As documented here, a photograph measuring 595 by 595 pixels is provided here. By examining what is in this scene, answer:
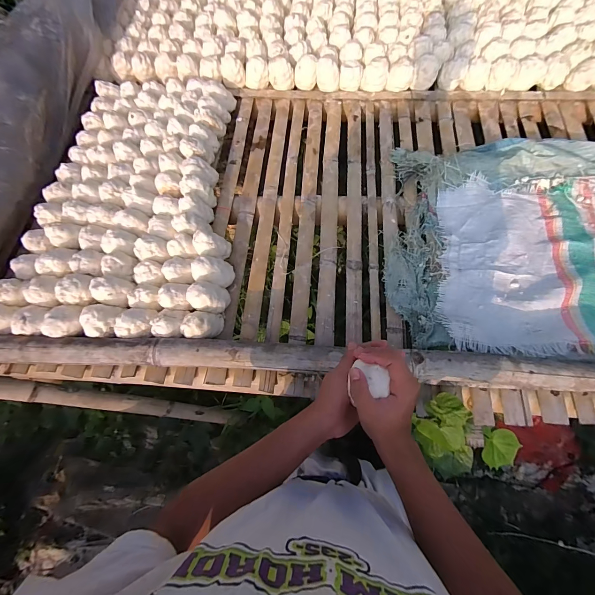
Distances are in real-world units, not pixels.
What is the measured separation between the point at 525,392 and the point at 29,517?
162.6 centimetres

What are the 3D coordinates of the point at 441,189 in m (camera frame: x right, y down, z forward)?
(0.392, -0.292, 0.856)

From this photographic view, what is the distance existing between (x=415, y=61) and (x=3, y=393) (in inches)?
58.40

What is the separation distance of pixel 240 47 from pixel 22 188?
31.14 inches

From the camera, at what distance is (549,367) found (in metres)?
0.60

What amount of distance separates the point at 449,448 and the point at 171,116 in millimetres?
1157

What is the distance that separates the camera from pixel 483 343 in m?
0.68

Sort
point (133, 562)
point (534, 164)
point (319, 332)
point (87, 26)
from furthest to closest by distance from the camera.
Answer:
point (87, 26), point (534, 164), point (319, 332), point (133, 562)

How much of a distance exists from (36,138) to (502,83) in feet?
4.55

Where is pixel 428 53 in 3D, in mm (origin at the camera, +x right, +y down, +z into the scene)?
(416, -777, 1002)

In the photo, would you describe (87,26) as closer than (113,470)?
Yes

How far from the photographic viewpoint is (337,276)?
79.5cm

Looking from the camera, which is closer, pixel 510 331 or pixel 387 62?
pixel 510 331

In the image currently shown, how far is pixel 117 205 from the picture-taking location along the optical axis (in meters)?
0.81

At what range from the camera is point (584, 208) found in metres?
0.83

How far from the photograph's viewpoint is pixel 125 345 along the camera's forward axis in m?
0.64

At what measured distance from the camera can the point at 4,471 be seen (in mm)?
1108

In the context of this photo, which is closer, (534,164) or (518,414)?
(518,414)

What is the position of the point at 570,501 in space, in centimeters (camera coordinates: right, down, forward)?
(101.5, 75.9, 117.0)

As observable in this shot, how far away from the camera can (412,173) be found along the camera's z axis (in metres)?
0.90

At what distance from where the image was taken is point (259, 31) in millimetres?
1086

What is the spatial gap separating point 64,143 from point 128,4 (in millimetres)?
633

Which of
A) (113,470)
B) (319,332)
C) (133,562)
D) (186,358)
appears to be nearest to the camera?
(133,562)
